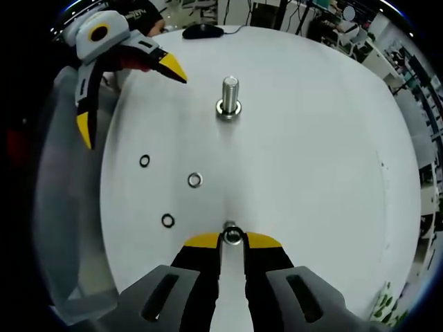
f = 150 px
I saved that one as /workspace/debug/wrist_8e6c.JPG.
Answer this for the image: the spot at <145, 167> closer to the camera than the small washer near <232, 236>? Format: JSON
{"result": false}
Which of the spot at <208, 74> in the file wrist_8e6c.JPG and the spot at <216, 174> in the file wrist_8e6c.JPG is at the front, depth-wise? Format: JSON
{"result": "spot at <216, 174> in the file wrist_8e6c.JPG"}
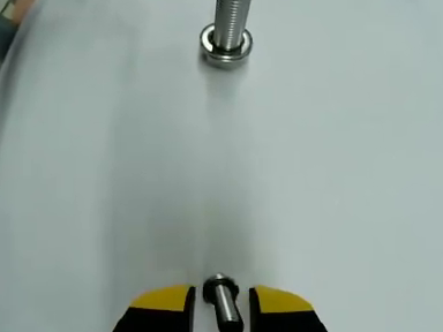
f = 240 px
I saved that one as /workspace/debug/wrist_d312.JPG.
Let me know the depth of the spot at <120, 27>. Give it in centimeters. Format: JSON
{"result_cm": 16.9}
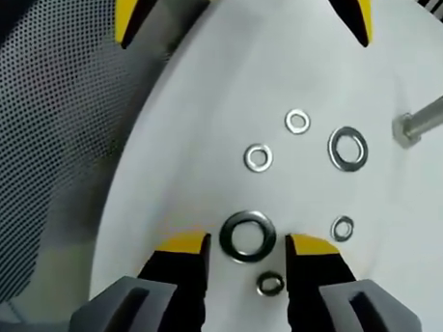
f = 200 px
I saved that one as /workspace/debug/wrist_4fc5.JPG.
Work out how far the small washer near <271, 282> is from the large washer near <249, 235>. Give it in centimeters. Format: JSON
{"result_cm": 3.7}
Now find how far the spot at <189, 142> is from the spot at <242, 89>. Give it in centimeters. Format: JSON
{"result_cm": 5.6}
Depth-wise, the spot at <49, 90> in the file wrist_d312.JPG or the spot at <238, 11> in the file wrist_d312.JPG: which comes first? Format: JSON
{"result": "spot at <238, 11> in the file wrist_d312.JPG"}
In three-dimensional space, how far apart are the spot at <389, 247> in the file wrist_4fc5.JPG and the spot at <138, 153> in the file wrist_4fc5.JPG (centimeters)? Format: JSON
{"result_cm": 21.3}
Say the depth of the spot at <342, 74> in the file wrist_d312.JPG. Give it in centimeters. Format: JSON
{"result_cm": 17.4}
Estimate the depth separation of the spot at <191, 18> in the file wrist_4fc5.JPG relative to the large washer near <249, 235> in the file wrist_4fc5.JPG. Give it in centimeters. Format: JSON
{"result_cm": 4.7}
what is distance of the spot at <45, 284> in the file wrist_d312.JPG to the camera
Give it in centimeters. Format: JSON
{"result_cm": 12.0}
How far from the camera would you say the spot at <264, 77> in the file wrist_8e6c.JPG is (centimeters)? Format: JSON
{"result_cm": 22.9}
